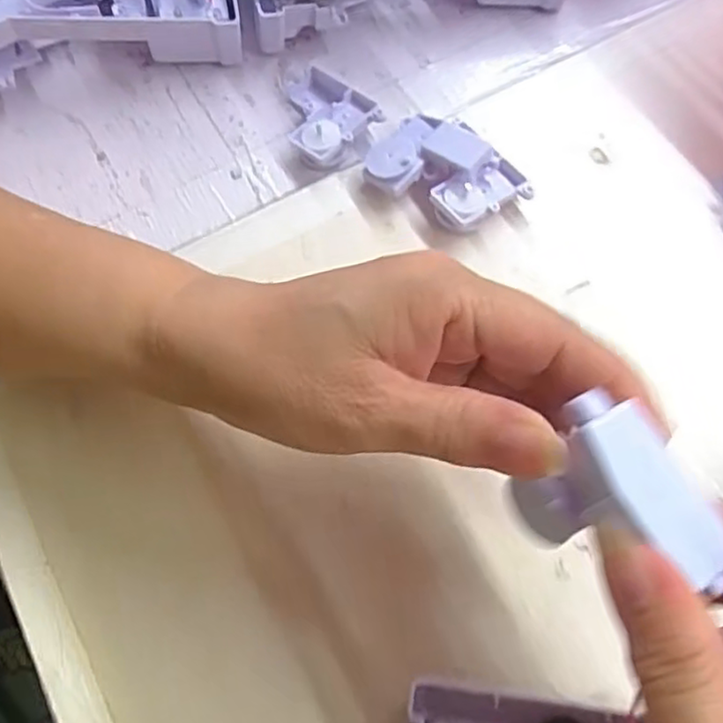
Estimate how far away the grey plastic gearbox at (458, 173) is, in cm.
30.2
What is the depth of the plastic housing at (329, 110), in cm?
32.4
